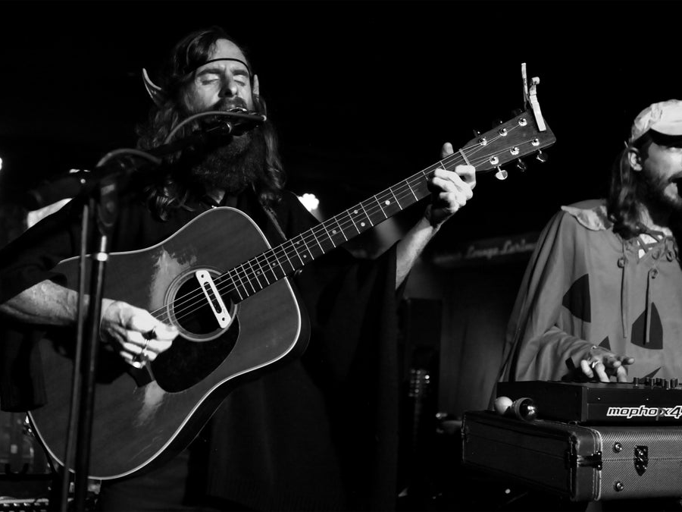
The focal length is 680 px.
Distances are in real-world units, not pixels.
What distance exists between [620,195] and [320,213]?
25.3 feet

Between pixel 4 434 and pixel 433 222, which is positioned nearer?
pixel 433 222

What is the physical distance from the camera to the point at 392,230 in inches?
441

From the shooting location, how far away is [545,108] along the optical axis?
6.27m

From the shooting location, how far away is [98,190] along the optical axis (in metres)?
1.69

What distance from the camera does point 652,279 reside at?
2.90 meters

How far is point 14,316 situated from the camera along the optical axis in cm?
219

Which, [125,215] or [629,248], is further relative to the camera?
[629,248]

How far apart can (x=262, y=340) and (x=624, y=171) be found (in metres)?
1.92

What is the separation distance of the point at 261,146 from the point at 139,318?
927 mm

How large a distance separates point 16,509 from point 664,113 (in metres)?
3.85

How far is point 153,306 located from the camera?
227cm

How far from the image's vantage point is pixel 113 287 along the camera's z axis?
2.30m

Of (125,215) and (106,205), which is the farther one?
(125,215)

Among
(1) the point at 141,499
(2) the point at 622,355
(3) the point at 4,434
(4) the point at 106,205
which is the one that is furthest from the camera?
(3) the point at 4,434

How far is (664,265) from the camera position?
2.93 metres

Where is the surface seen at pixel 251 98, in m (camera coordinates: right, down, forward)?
(-0.35, -0.61, 2.65)

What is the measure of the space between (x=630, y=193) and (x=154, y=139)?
6.79 ft

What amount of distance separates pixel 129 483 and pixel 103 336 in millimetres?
469

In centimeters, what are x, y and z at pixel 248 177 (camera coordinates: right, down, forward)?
(-34, -29, 252)

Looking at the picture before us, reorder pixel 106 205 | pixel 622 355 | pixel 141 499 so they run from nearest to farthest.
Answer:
pixel 106 205, pixel 141 499, pixel 622 355

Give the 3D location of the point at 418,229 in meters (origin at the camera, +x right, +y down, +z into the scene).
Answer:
(0.26, -0.09, 2.30)

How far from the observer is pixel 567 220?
117 inches
